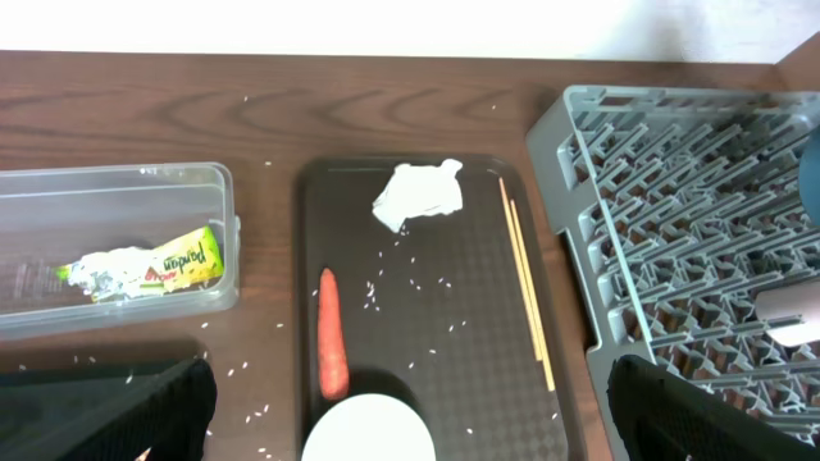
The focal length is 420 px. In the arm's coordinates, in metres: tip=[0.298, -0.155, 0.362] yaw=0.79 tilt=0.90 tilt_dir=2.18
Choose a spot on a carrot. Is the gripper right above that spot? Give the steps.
Carrot: at (335, 377)
Going straight down, the gripper lands at: (333, 408)
Error right in the image ≈ 0.000 m
Error up in the image ≈ 0.030 m
Image right, in the arm's axes = (cos(yaw), sin(yaw)) = (cos(0.79), sin(0.79)) = (0.704, 0.710)
Image up, in the arm's axes = (-sin(yaw), cos(yaw)) = (-0.710, 0.704)
Move = error right · image right + error up · image up = 0.000 · (0.704, 0.710) + 0.030 · (-0.710, 0.704) = (-0.021, 0.021) m
New position = tip + move = (0.298, -0.155) + (-0.021, 0.021) = (0.277, -0.134) m
Length of the move = √((-0.021)² + 0.021²) = 0.030 m
Lined up (within 0.02 m)? 0.030 ≥ 0.02, so no
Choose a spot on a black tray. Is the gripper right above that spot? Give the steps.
Black tray: at (474, 386)
Going straight down, the gripper lands at: (333, 408)
Error right in the image ≈ 0.154 m
Error up in the image ≈ 0.025 m
Image right, in the arm's axes = (cos(yaw), sin(yaw)) = (cos(0.79), sin(0.79)) = (0.704, 0.710)
Image up, in the arm's axes = (-sin(yaw), cos(yaw)) = (-0.710, 0.704)
Move = error right · image right + error up · image up = 0.154 · (0.704, 0.710) + 0.025 · (-0.710, 0.704) = (0.091, 0.127) m
New position = tip + move = (0.298, -0.155) + (0.091, 0.127) = (0.389, -0.028) m
Length of the move = √(0.091² + 0.127²) = 0.156 m
Lined up (within 0.02 m)? 0.156 ≥ 0.02, so no
